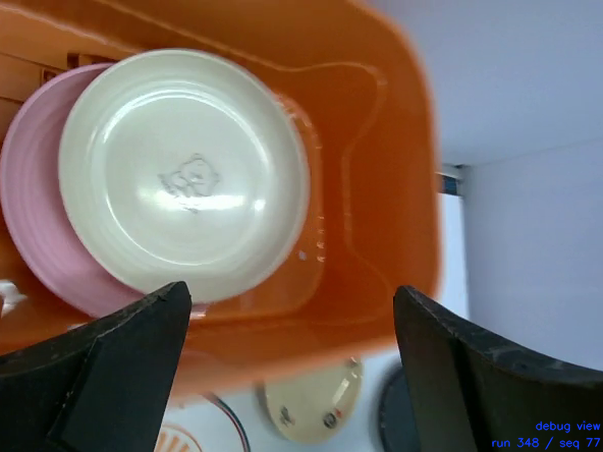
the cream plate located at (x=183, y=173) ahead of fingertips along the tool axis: 153 mm
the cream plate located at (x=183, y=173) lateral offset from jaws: left by 87 mm
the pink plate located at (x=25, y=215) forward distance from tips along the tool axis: 91 mm
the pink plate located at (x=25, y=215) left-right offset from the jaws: left by 170 mm
